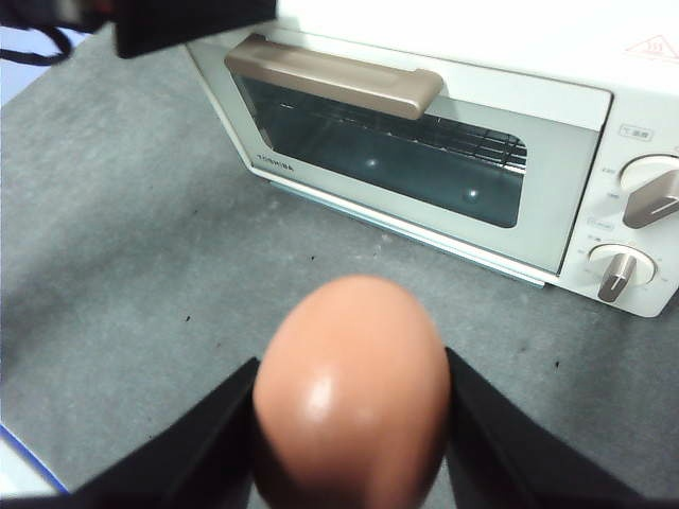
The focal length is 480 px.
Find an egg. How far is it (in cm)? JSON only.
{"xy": [352, 389], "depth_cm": 8.8}
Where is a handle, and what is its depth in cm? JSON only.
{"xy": [383, 89], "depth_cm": 24.8}
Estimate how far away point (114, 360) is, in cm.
41.4
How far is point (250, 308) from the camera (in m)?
0.416
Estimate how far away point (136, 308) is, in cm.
44.0
